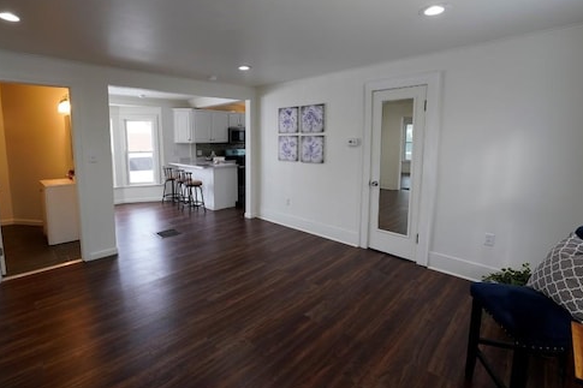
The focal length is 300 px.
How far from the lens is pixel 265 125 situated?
529 centimetres

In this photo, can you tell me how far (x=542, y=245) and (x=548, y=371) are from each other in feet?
4.07

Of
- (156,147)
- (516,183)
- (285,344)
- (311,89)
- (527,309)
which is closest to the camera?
(527,309)

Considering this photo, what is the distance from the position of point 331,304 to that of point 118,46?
3.21 metres

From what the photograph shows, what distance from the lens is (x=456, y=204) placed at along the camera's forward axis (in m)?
3.44

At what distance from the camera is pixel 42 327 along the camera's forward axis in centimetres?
232

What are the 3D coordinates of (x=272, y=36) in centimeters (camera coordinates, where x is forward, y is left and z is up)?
(255, 18, 142)

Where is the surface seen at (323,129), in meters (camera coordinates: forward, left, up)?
(4.45, -0.47, 0.99)

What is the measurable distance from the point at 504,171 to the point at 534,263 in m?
0.90

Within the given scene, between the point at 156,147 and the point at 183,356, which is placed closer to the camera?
the point at 183,356

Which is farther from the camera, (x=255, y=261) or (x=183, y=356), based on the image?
(x=255, y=261)

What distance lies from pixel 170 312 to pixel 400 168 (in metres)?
3.01

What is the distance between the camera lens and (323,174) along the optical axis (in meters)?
4.59

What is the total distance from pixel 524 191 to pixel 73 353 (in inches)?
160

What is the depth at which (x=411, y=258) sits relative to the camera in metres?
3.85

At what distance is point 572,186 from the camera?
2820 millimetres

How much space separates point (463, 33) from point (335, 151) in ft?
6.83

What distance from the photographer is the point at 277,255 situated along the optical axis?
3.95 metres

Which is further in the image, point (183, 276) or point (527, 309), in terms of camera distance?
point (183, 276)

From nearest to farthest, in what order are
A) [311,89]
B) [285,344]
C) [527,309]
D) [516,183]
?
[527,309], [285,344], [516,183], [311,89]

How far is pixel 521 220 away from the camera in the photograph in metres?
3.10

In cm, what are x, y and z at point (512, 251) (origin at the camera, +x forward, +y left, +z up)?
(319, -216, -55)

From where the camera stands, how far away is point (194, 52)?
2.92 metres
